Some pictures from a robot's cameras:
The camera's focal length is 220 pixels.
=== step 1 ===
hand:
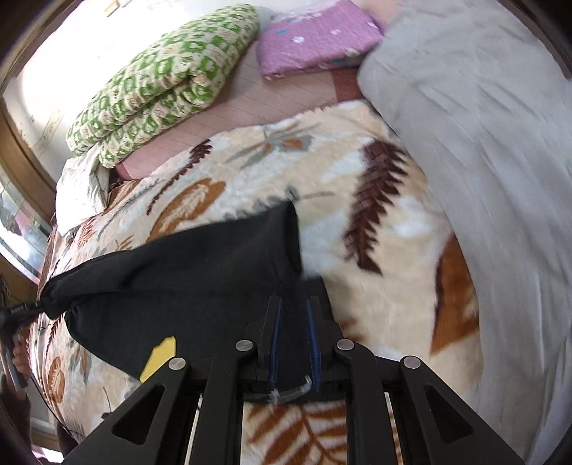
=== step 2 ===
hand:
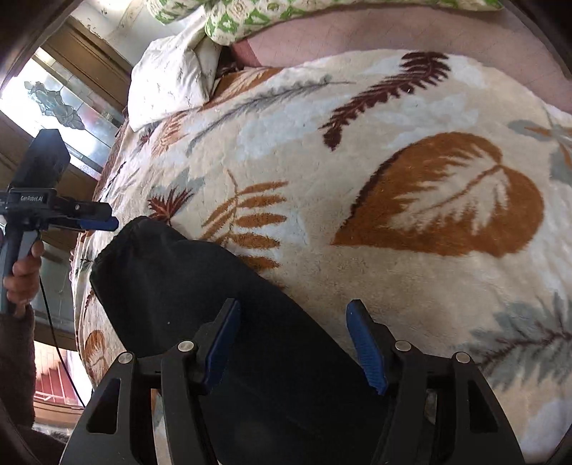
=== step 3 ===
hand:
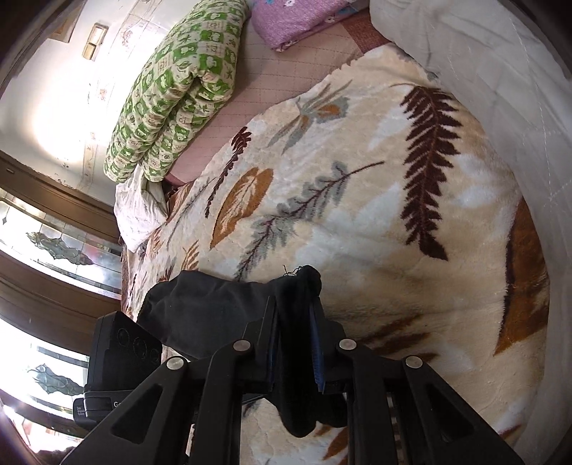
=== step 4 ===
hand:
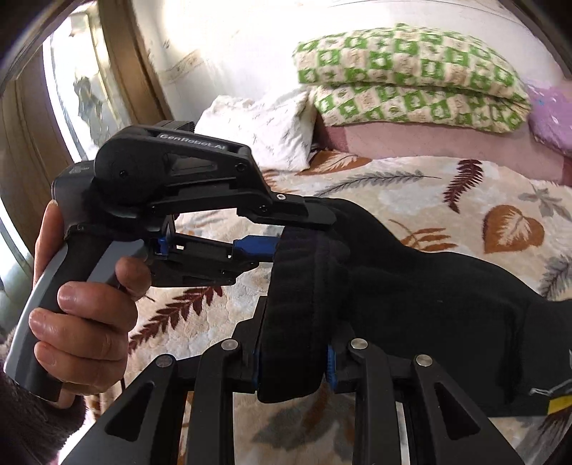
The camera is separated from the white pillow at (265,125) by 451 millimeters.
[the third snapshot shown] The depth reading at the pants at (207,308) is 278 millimeters.
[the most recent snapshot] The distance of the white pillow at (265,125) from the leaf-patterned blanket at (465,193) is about 438 millimeters.
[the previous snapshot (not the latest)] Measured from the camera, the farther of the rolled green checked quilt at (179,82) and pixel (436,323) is the rolled green checked quilt at (179,82).
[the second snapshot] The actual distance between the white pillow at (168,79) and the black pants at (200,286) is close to 442 millimeters.
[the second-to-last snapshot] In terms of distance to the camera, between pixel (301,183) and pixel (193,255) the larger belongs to pixel (193,255).
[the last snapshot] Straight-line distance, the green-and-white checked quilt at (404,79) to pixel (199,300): 478 millimeters.
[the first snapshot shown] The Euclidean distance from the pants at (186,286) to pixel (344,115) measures 369 millimeters.
